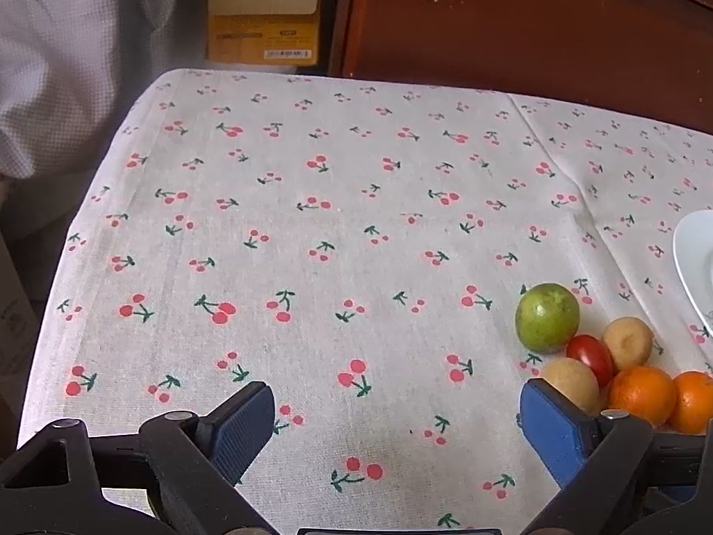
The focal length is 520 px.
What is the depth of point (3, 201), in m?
0.361
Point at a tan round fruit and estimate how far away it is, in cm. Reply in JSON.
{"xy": [629, 340], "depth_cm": 21.7}
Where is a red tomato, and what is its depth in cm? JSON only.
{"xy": [583, 347], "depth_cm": 21.7}
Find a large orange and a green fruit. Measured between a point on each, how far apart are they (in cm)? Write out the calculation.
Large orange: at (645, 390), depth ≈ 19.2 cm
Green fruit: at (548, 315), depth ≈ 21.3 cm
Gap in the image plane ≈ 4.8 cm
Depth gap = 21.3 − 19.2 = 2.1 cm
Distance = √(gap in the image plane² + depth gap²) = √(4.8² + 2.1²) = 5.2 cm
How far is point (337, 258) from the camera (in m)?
0.250
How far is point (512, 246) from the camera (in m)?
0.282
